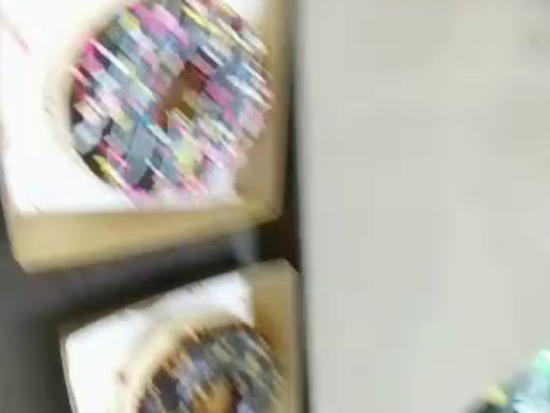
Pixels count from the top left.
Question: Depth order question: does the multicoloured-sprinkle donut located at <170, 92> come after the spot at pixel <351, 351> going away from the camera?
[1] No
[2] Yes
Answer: 1

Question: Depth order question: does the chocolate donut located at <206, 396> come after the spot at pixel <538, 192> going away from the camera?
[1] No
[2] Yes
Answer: 1

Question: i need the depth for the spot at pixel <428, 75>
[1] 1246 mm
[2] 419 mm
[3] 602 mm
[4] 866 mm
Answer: 2

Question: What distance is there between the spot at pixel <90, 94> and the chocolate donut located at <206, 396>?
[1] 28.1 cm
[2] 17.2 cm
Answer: 2

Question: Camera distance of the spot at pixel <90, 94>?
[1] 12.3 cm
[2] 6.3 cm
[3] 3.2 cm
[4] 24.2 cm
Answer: 4

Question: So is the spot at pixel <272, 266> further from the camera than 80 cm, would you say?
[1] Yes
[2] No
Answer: 2

